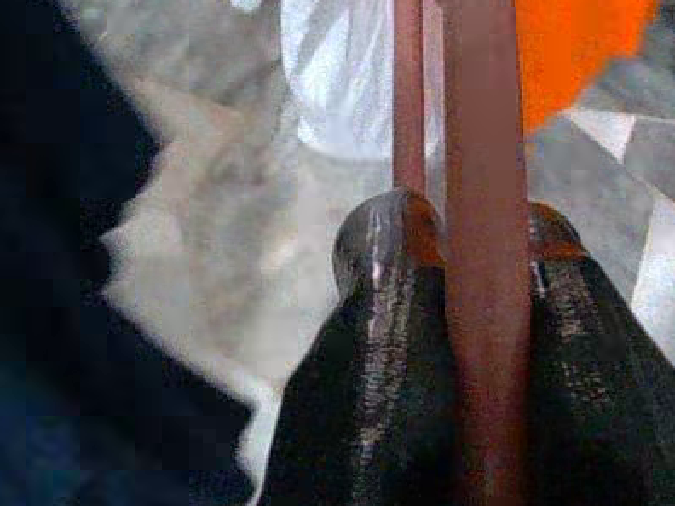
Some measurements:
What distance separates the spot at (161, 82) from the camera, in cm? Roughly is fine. 104cm from the camera.
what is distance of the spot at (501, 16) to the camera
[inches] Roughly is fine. The camera is 3in from the spot at (501, 16).
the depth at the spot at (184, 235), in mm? The camera is 893mm from the spot at (184, 235).
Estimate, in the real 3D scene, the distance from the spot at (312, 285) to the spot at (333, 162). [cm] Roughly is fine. About 18cm.
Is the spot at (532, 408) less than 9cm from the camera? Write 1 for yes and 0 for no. 1
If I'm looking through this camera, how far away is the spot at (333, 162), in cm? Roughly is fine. I'd estimate 94cm.
